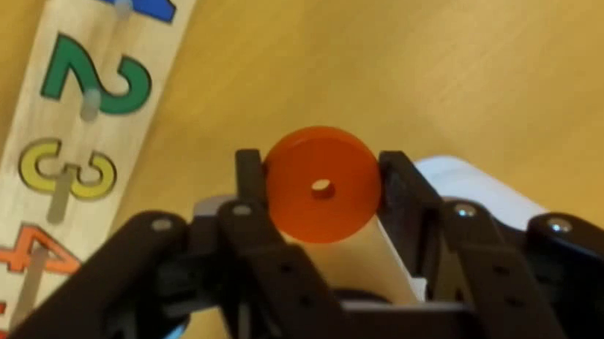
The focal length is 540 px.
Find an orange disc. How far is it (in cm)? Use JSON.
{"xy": [321, 166], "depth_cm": 16.1}
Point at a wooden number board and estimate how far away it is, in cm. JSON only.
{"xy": [103, 52], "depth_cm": 21.3}
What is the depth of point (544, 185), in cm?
29.6
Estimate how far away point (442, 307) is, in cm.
9.8
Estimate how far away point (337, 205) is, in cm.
16.5
